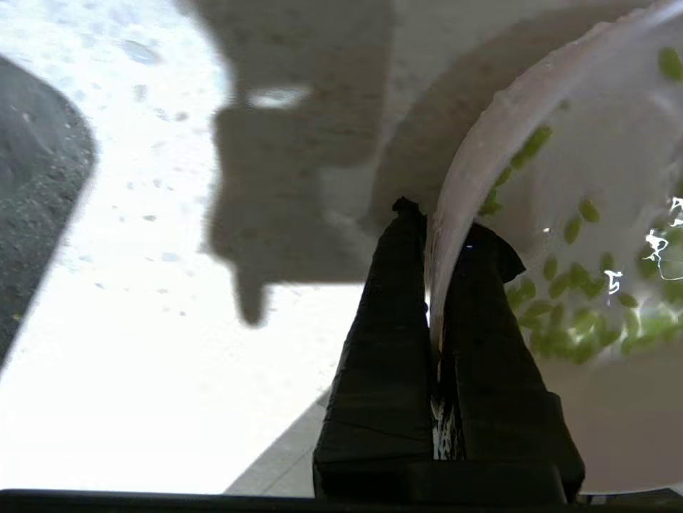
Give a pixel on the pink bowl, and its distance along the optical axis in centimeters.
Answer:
(673,400), 15.5 centimeters

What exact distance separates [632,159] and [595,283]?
0.045m

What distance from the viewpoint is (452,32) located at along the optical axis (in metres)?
0.111

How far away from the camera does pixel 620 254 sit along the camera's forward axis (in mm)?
148

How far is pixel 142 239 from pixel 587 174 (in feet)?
0.458

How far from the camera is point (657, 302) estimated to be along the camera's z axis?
155 millimetres

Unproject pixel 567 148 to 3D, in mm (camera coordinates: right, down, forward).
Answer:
(66, -31, 127)

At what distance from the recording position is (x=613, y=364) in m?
0.164

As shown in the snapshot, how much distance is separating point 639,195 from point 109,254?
0.170 meters

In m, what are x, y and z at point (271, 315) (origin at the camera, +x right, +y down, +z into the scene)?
(-0.024, 0.021, 0.164)

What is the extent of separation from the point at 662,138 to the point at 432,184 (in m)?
0.069

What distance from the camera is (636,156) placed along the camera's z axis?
130mm

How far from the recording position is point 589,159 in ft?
0.427

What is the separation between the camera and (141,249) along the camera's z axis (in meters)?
0.152

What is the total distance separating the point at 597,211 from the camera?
0.141m

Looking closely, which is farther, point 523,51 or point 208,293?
point 208,293

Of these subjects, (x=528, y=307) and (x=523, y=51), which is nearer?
(x=523, y=51)
